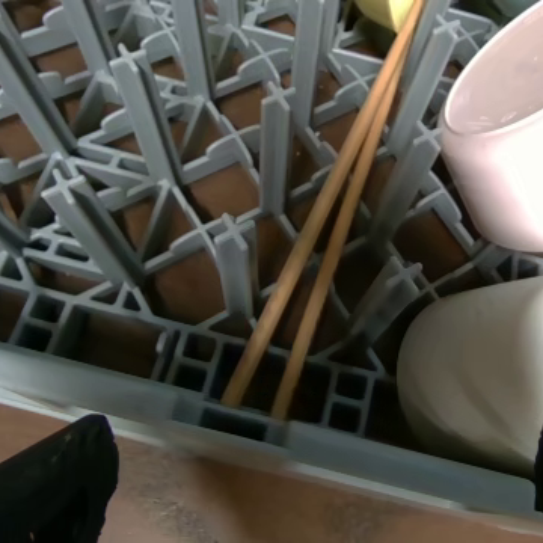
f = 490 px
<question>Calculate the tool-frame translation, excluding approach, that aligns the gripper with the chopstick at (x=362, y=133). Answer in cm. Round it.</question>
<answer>right: 2 centimetres / up: 3 centimetres</answer>
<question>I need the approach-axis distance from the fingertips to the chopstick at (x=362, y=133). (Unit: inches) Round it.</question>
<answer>6 inches</answer>
